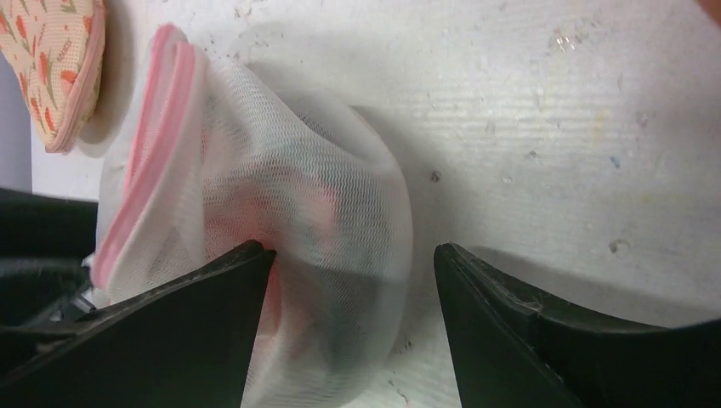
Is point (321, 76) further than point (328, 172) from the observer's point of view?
Yes

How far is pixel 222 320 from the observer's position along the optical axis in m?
0.099

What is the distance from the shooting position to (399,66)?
7.24 inches

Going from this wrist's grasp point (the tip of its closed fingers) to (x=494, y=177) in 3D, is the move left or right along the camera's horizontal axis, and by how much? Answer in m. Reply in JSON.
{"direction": "right", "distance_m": 0.062}

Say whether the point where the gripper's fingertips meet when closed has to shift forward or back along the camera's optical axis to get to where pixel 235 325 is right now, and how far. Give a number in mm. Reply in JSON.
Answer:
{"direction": "back", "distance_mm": 40}

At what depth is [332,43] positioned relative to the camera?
0.679 feet

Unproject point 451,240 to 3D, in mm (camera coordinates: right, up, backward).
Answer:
(44, -18, -173)

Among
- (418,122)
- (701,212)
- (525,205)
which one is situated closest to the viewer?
(701,212)

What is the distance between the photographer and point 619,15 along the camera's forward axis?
0.433 feet

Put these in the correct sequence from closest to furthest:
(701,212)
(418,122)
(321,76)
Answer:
1. (701,212)
2. (418,122)
3. (321,76)

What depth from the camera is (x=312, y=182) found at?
134 millimetres

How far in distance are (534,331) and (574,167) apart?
0.327ft

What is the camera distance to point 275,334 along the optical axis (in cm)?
15.5

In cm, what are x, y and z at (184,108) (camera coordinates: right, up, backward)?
(-6.6, 3.6, -14.0)

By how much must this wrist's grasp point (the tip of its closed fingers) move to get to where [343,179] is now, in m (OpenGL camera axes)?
(-0.002, 0.027, 0.014)

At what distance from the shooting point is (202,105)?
0.478 ft

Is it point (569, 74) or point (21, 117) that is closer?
point (569, 74)

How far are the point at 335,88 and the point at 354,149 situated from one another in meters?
0.069

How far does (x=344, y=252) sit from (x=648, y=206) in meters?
0.111

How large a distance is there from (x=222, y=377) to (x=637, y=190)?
0.151 meters

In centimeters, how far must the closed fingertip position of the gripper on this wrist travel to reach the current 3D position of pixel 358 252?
0.7

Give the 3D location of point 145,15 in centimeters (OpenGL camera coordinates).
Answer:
(-18.8, 16.6, -32.3)

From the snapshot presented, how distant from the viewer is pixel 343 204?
0.136m

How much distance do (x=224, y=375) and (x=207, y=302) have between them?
0.082 ft

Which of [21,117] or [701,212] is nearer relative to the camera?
[701,212]

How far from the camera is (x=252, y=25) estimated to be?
0.801 ft

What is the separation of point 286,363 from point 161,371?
92 millimetres
